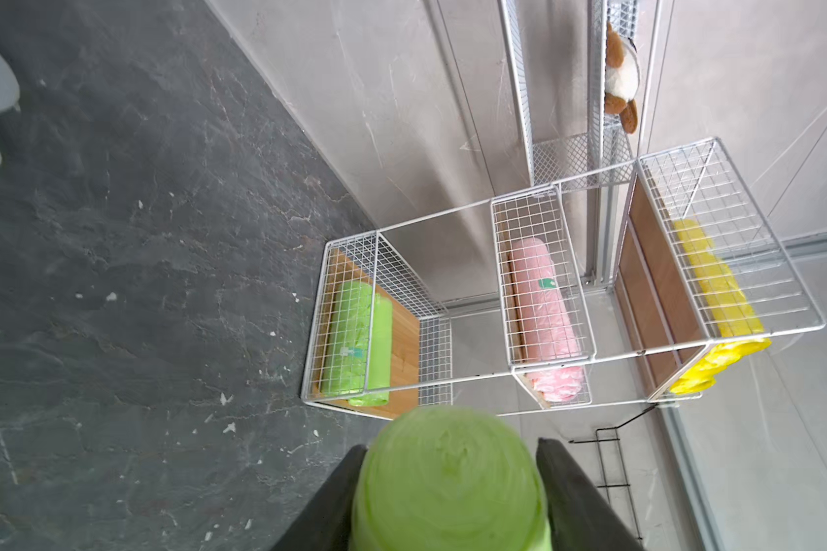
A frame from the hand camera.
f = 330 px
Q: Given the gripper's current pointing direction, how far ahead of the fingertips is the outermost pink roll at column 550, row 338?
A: Depth-wise, along the approach, the outermost pink roll at column 550, row 338 lies in front of the fingers by 0.198 m.
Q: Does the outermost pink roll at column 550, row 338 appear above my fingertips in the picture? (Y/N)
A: Y.
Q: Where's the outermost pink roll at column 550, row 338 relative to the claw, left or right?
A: Measured against the claw, the outermost pink roll at column 550, row 338 lies right.
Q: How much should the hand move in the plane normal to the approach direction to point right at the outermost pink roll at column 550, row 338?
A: The in-plane displacement from the gripper axis to the outermost pink roll at column 550, row 338 amounts to 0.092 m right and 0.105 m down.
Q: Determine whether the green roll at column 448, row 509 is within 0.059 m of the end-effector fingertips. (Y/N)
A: Y.
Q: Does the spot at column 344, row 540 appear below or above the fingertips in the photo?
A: In the photo, the spot at column 344, row 540 is below the fingertips.
